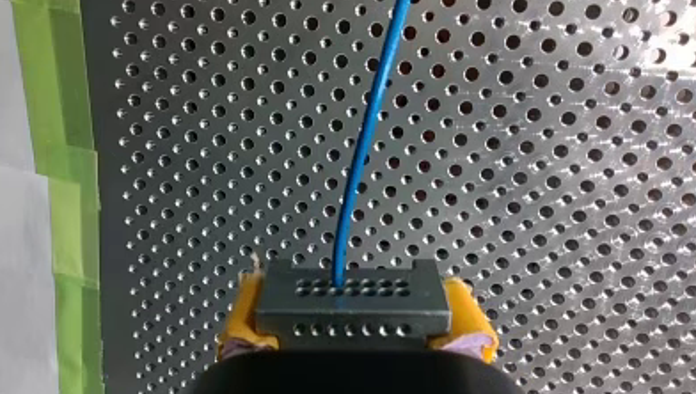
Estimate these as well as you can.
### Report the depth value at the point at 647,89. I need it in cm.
Roughly 31.2 cm.

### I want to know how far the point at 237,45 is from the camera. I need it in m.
Roughly 0.343 m.

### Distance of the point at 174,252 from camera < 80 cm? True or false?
True.

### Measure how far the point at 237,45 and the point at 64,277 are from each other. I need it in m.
Roughly 0.239 m.

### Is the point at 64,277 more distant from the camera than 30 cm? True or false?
True.

